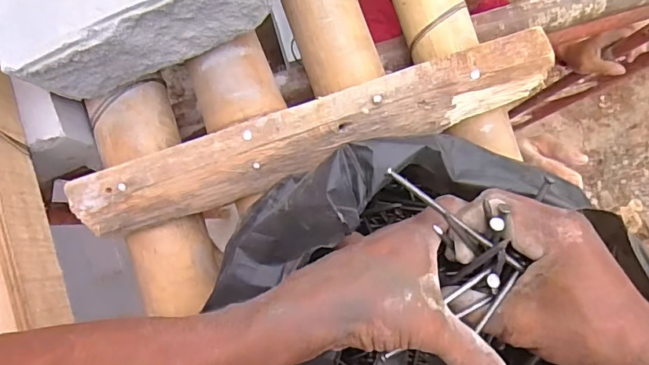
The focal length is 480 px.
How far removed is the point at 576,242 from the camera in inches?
9.54

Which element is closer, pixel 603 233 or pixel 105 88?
pixel 603 233

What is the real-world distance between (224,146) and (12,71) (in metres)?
0.15

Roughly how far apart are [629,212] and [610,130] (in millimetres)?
349

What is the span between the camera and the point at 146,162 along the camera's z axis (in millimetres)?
375

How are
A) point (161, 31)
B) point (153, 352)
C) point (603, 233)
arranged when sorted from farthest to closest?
point (161, 31), point (603, 233), point (153, 352)

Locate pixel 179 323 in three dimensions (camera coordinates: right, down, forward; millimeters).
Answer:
(-64, 62, 212)

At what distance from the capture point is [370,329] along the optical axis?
9.38 inches

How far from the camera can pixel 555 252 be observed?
0.804ft

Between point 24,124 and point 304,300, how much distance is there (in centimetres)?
30.3

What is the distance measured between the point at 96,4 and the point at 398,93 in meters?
0.23

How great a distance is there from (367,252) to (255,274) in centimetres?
9.2

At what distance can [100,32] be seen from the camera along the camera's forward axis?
1.071ft

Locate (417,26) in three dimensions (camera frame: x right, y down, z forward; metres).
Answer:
(0.085, -0.142, 0.440)

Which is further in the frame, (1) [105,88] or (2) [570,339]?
(1) [105,88]

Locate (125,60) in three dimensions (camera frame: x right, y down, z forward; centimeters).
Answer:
(-15.1, -9.2, 36.7)

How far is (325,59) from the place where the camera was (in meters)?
0.43

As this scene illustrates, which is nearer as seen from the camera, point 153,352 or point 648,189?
point 153,352

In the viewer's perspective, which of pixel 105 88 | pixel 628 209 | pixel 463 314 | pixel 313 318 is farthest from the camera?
pixel 628 209

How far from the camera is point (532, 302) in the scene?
253 millimetres

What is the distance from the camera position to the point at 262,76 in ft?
1.40

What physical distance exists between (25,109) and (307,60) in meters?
0.24

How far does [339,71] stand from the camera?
0.42m
